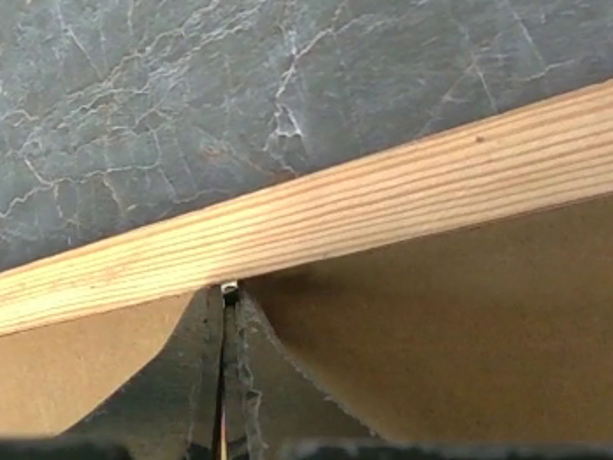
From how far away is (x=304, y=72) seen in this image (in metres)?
0.156

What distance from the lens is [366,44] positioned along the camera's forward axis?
0.485 ft

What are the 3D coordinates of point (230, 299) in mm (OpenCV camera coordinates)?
(-14, 13, 138)

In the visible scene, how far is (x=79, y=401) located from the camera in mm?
187

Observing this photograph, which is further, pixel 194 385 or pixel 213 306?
pixel 213 306

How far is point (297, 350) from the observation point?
0.151 metres

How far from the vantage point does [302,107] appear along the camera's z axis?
0.513 feet

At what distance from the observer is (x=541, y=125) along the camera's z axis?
4.38 inches

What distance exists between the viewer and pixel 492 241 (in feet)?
0.421

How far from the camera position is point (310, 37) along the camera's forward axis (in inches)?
6.09

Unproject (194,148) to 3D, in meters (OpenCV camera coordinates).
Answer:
(-0.026, -0.019, 0.173)

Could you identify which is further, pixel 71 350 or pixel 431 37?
pixel 71 350

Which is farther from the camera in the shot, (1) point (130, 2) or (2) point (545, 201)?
(1) point (130, 2)

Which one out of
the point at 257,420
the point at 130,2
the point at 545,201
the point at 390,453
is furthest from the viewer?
the point at 130,2

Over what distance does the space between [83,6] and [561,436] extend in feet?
0.492

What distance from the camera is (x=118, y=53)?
0.610 feet

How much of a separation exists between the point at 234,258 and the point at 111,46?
0.245ft

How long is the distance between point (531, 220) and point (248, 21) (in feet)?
0.247

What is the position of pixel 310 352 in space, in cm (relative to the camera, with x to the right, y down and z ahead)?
(0.0, 2.4, 15.0)

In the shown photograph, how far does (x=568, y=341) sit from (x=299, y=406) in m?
0.054

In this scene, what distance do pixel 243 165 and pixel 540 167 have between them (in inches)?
2.82

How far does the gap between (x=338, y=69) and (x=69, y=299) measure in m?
0.083

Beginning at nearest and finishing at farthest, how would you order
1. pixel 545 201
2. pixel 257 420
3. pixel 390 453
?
pixel 390 453 < pixel 257 420 < pixel 545 201
